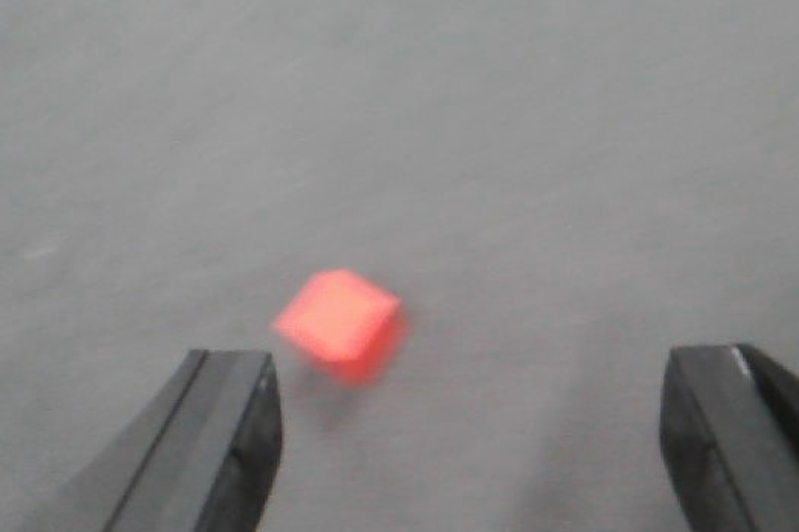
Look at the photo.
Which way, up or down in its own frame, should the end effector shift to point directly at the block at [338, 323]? Down
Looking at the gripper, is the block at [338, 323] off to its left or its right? Left
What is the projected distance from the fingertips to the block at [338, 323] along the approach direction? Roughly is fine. About 20 centimetres
